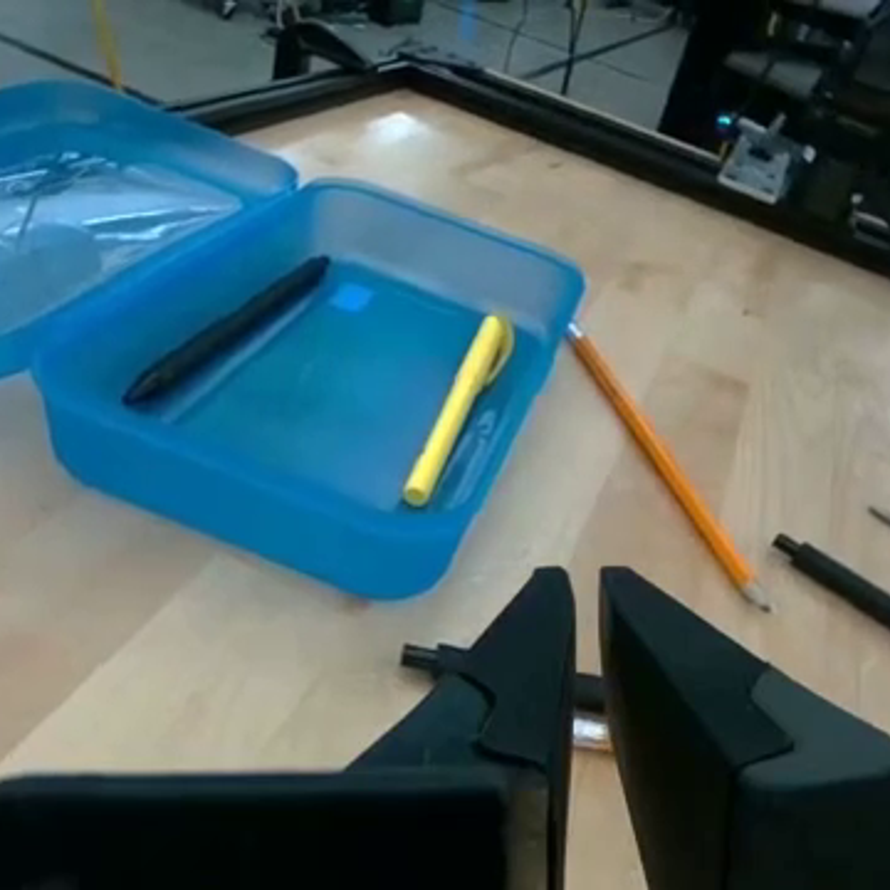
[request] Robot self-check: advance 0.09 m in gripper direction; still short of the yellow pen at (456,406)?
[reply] yes
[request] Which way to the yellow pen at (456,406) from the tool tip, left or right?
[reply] left
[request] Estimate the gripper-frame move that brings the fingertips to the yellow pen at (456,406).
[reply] 2.8 cm left, 2.9 cm down, 18.3 cm forward
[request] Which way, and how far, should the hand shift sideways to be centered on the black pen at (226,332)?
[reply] 11.6 cm left
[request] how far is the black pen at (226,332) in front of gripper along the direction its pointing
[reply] 20.2 cm
